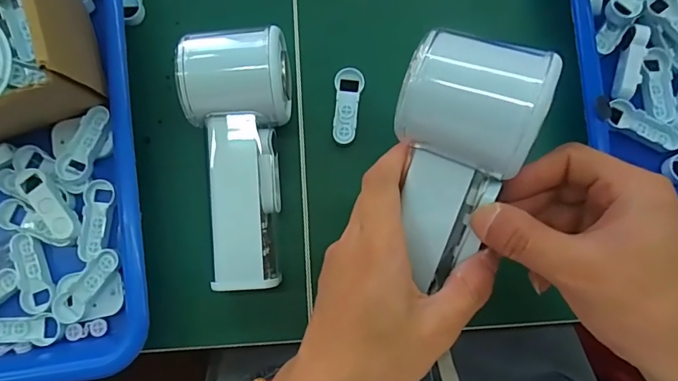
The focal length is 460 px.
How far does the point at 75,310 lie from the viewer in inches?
10.85

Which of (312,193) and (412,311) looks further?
(312,193)

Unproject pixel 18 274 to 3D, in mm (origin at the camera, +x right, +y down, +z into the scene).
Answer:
(-195, 51, 278)

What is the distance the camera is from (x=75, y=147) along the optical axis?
0.939 feet

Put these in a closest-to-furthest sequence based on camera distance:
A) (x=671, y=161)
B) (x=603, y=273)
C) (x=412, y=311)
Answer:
(x=603, y=273), (x=412, y=311), (x=671, y=161)

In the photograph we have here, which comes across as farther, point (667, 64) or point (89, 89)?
point (667, 64)

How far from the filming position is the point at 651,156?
293 millimetres

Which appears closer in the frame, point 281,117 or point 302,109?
point 281,117

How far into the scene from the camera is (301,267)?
0.29 meters

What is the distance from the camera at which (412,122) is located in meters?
0.21

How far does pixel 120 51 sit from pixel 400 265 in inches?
8.45

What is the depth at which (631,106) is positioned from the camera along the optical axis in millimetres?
294

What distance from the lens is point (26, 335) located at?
10.86 inches

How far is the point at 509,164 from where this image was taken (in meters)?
0.19

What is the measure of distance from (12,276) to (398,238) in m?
0.24

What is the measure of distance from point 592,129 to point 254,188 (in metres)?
0.21

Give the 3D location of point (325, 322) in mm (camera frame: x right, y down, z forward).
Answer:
(-7, 65, 226)

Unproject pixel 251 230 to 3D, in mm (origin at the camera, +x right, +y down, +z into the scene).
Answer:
(-50, 23, 264)

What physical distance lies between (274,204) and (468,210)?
11.2cm

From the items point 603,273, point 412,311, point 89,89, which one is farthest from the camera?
point 89,89

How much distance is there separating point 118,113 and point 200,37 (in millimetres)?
69

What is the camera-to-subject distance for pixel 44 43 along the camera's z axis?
22.8 cm

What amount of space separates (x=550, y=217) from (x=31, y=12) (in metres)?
0.28
